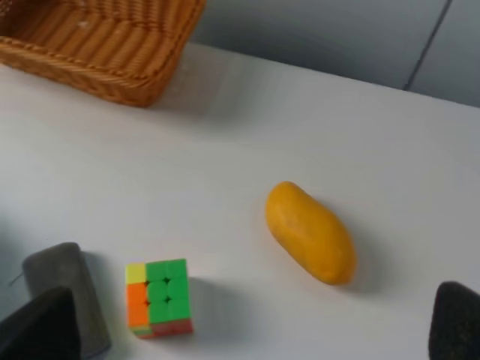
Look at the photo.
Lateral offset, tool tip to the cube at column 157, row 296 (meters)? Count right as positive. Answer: -0.068
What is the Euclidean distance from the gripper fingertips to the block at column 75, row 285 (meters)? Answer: 0.354
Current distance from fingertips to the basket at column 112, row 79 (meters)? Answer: 0.404
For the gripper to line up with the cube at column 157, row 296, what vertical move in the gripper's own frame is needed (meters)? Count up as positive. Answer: -0.172
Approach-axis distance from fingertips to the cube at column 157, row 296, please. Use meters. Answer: 0.230
